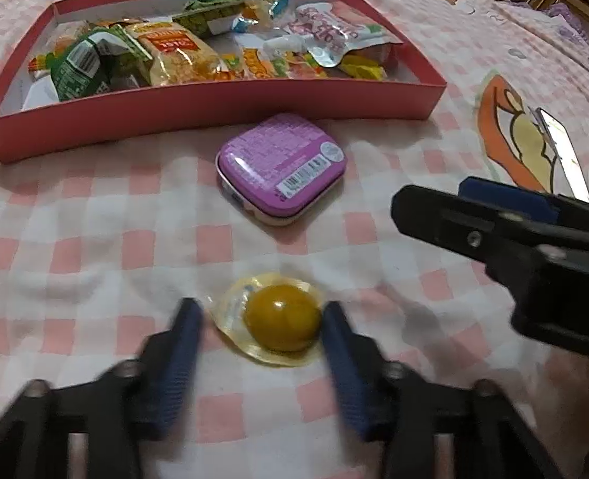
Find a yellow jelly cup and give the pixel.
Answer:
(279,321)

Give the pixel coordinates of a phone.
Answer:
(561,151)

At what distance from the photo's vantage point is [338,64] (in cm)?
18.9

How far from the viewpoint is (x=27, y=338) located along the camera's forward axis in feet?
0.303

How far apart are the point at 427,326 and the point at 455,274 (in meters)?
0.036

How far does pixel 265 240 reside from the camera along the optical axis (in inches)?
5.40

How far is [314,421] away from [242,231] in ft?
0.270

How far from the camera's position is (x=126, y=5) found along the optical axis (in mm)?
194

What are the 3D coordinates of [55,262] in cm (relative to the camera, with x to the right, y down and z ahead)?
(-10.2, 1.1, 11.0)

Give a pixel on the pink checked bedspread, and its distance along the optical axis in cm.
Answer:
(87, 233), 12.0 cm

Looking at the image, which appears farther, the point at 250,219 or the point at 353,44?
the point at 353,44

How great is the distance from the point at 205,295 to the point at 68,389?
65 millimetres

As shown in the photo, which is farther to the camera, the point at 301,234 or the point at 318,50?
the point at 318,50

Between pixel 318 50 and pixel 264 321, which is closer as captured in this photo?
pixel 264 321

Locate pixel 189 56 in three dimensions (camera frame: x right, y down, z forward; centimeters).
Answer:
(-5.4, -9.8, 14.5)

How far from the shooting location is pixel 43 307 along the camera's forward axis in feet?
0.331

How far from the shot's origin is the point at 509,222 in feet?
0.250

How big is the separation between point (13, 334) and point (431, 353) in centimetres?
17.3

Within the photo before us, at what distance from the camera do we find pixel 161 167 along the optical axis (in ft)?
0.464

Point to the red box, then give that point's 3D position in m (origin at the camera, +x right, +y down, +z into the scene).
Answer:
(213,106), at (-0.038, -0.064, 0.143)

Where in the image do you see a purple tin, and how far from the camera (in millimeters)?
(282, 163), 140 millimeters

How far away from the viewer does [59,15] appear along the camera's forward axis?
0.554ft
